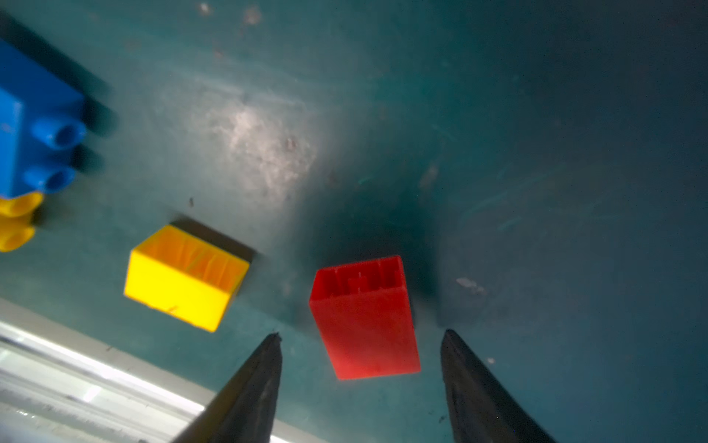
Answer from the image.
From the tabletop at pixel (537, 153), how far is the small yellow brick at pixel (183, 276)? Around 0.115 metres.
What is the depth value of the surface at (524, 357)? Around 0.110 metres.
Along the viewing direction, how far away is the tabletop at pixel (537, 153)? Around 0.075 metres.
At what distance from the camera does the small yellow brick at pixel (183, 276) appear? Around 0.079 metres.
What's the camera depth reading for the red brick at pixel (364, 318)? Around 0.083 metres.
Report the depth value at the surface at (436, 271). Around 0.094 metres.
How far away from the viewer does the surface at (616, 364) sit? Around 0.110 metres.
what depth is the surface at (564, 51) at Around 0.065 metres.
